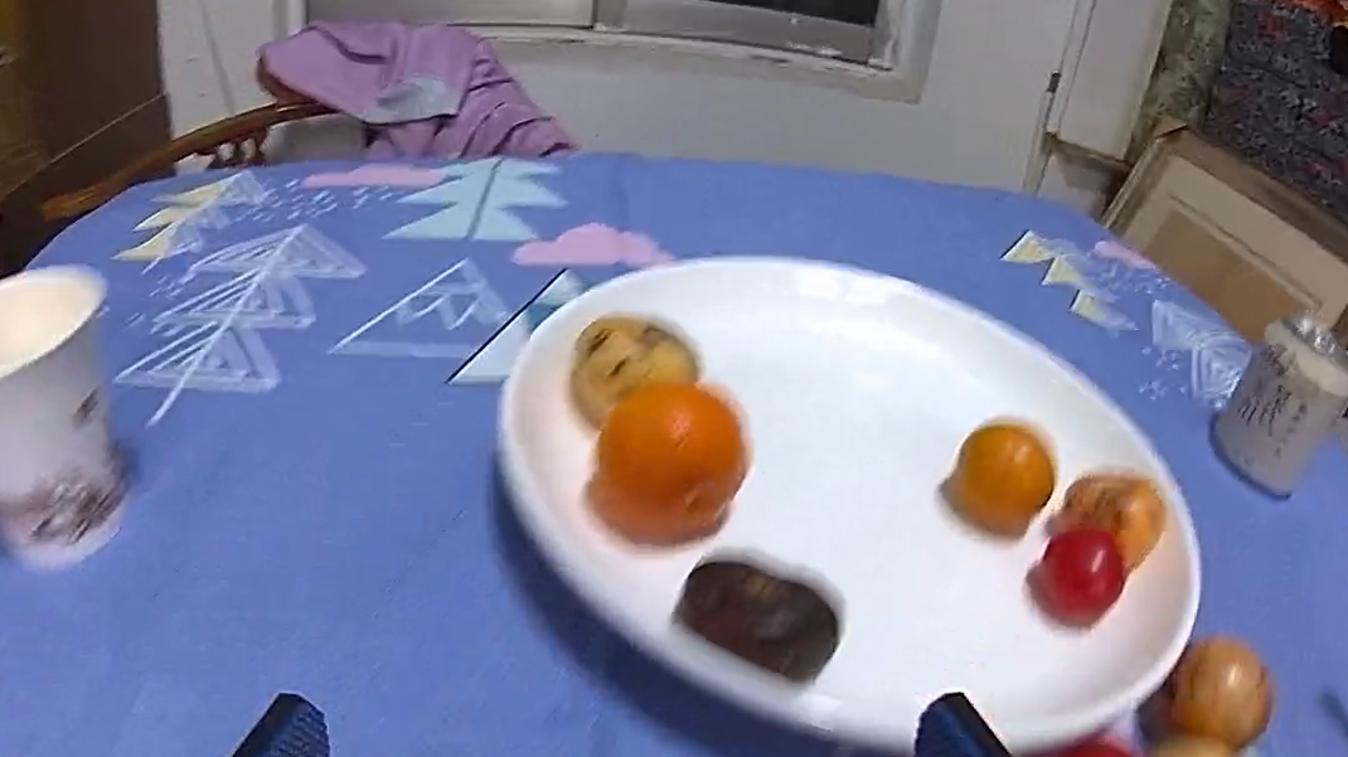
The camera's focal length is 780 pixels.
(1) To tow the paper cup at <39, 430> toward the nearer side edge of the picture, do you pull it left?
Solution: Yes
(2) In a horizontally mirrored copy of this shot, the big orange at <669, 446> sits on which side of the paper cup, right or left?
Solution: Left
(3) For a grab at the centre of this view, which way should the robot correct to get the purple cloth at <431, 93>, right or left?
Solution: Left
